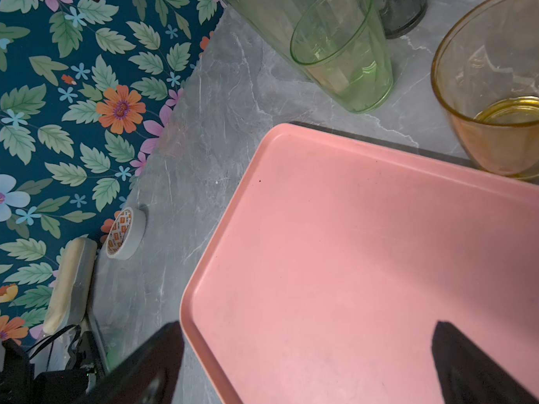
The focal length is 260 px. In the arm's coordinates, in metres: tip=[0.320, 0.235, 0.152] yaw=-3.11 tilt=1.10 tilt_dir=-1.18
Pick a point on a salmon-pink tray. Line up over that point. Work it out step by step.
Salmon-pink tray: pixel (359, 243)
Where the gripper would land: (407, 339)
Offset right in the picture ≈ -0.027 m
Offset up in the picture ≈ 0.073 m
Picture right, in the arm's axes = (cos(yaw), sin(yaw)) = (cos(-3.11), sin(-3.11)) = (-1.000, -0.032)
Picture up, in the arm's axes = (-sin(yaw), cos(yaw)) = (0.032, -1.000)
Move = offset right × picture right + offset up × picture up = -0.027 × (-1.000, -0.032) + 0.073 × (0.032, -1.000) = (0.029, -0.072) m
Target = tip + move = (0.320, 0.235) + (0.029, -0.072) = (0.349, 0.163) m
Distance to move = √(0.029² + (-0.072)²) = 0.078 m
Lined up before the move (within 0.02 m)? 0.078 ≥ 0.02, so no
